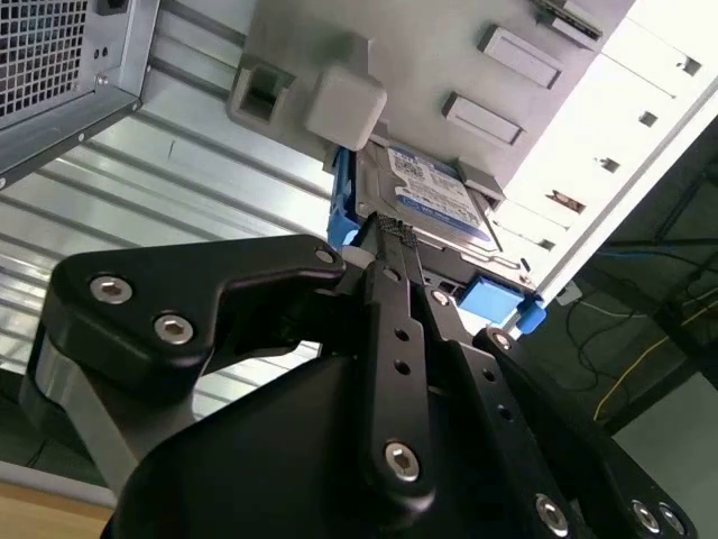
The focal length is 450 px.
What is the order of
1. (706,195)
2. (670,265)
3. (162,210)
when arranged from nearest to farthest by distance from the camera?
(162,210) → (706,195) → (670,265)

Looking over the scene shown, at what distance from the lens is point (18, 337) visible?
0.454 m

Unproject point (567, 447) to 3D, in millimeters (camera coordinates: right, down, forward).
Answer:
(45, 38, 94)

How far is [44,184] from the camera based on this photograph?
0.362m

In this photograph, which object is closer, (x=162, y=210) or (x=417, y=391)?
(x=417, y=391)

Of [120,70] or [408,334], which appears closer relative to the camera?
[408,334]

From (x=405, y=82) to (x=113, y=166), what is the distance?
0.778 ft

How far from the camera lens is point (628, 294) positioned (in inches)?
54.27

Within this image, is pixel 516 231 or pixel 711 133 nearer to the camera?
pixel 516 231

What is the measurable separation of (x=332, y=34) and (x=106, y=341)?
282 millimetres

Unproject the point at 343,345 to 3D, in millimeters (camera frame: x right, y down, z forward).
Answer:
(-3, 19, 107)

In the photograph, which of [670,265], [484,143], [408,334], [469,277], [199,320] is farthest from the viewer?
[670,265]

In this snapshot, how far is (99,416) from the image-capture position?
66 millimetres

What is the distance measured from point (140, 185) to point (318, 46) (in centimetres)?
18.3

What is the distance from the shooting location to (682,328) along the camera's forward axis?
1.340 meters

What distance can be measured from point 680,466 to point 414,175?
1.800 metres

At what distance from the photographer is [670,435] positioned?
158.0cm

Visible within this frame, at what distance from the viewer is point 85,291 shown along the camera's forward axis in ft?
0.227

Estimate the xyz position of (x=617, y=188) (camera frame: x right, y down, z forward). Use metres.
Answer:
(0.212, -0.064, 0.359)

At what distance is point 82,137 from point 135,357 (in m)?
0.241

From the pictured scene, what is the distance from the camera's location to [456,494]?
7.0cm

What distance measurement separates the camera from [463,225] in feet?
0.804

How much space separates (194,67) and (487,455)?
32.3 cm
